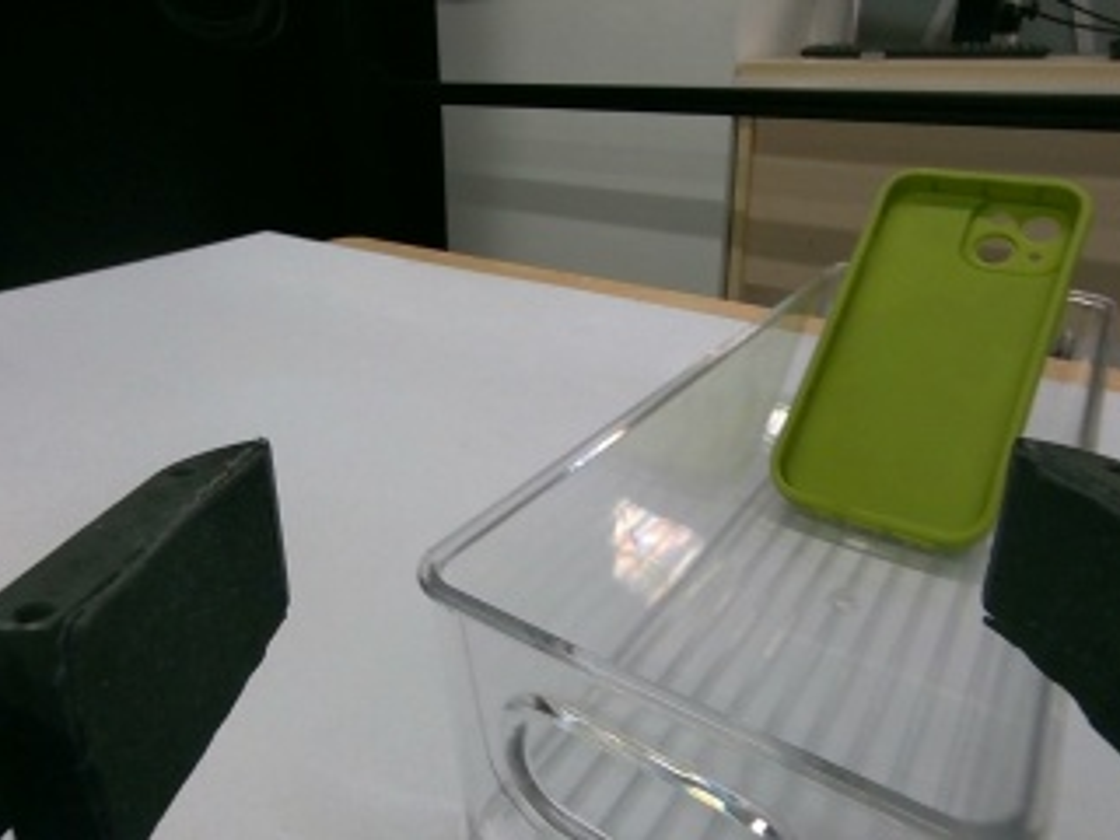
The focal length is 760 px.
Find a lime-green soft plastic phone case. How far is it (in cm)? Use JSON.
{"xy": [908, 414], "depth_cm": 27.2}
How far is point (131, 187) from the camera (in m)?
1.378
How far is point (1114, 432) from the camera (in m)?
0.330
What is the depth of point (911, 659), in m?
0.209
